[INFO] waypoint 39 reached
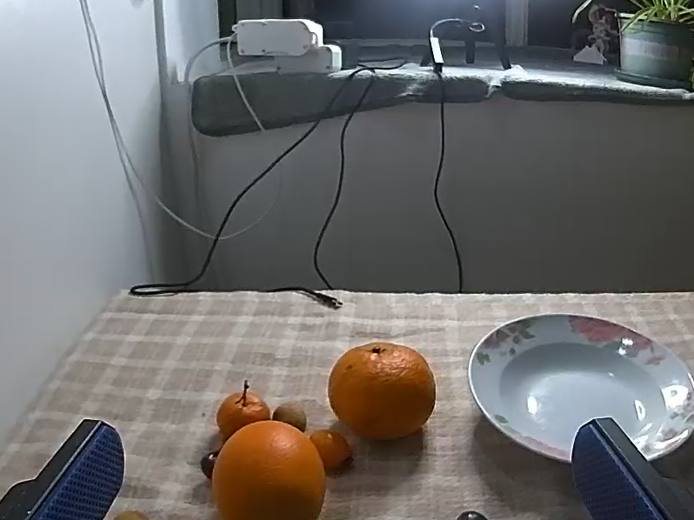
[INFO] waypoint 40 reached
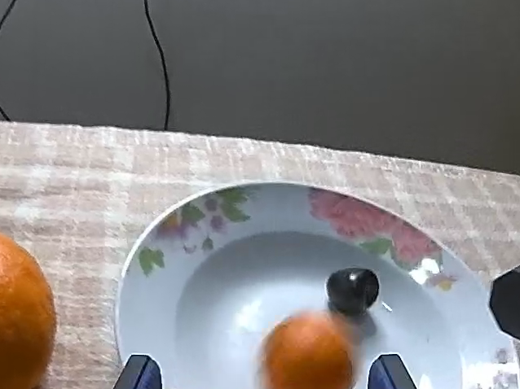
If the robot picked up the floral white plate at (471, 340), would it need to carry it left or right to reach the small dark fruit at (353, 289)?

left

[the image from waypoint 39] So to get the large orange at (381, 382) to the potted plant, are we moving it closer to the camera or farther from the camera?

farther

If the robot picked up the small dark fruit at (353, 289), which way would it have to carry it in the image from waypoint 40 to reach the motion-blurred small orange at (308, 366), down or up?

down

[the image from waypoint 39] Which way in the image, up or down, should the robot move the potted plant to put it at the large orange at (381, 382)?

down

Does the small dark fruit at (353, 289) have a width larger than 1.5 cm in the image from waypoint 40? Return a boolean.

True

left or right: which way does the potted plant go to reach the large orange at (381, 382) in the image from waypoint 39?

left

